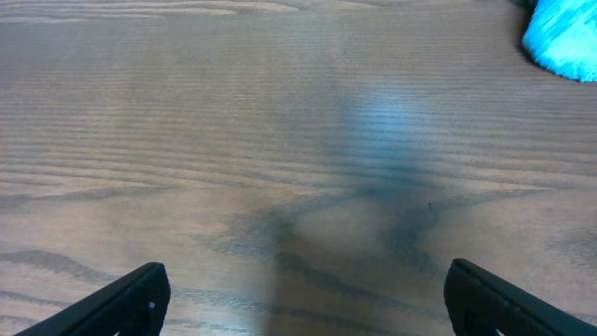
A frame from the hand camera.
- For the tool to point directly at the blue cloth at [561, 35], does it move up or down in the camera picture?
- Up
- The blue cloth right of the gripper? Reply YES or NO.
- YES
- How far into the scene is the blue cloth, counting from the camera? Round it. Don't use digits.
- Twenty-one centimetres
